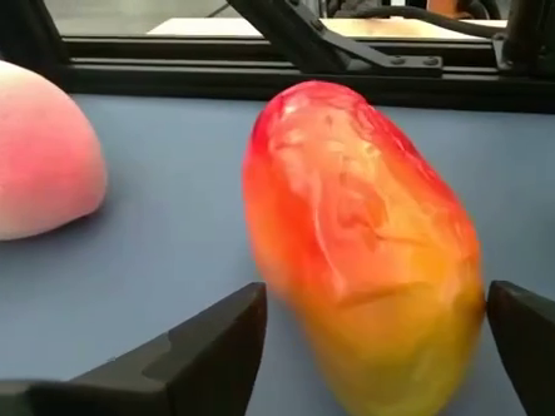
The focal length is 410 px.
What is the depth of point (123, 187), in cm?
19.8
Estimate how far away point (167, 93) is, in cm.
26.5
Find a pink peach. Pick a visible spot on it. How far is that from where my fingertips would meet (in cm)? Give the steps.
Where the fingertips would meet: pixel (376, 296), depth: about 10.9 cm
Pink peach: pixel (19, 161), depth: about 14.6 cm
Ahead = object depth - fingertip depth = 14.6 - 10.9 = 3.7 cm
Right of the fingertips: about -12.6 cm
Down from the fingertips: about -4.3 cm
Total distance = sqrt(ahead^2 + right^2 + down^2) = sqrt(3.7^2 + (-12.6)^2 + (-4.3)^2) = 13.8 cm
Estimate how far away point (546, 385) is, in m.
0.080
